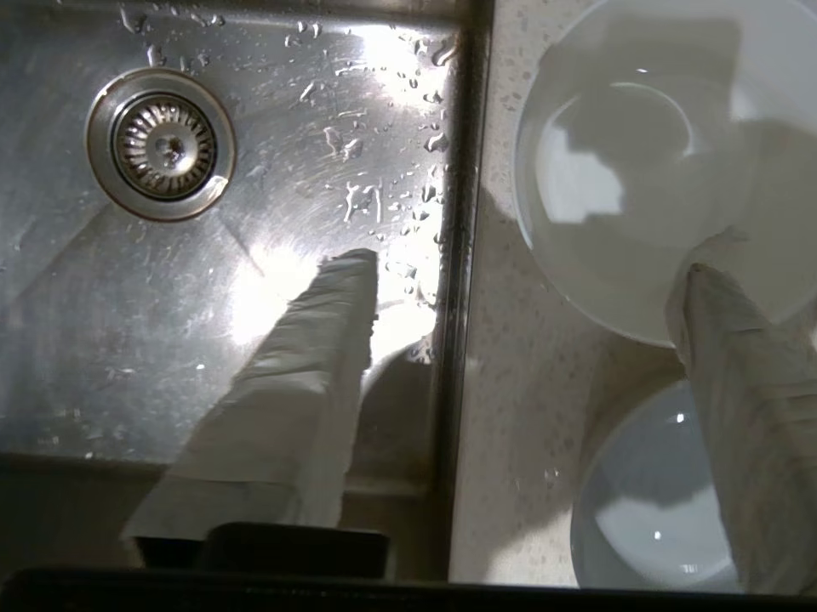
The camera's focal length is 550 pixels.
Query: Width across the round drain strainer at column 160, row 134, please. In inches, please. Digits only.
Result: 4.8
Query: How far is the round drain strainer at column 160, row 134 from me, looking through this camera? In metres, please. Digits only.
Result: 0.447
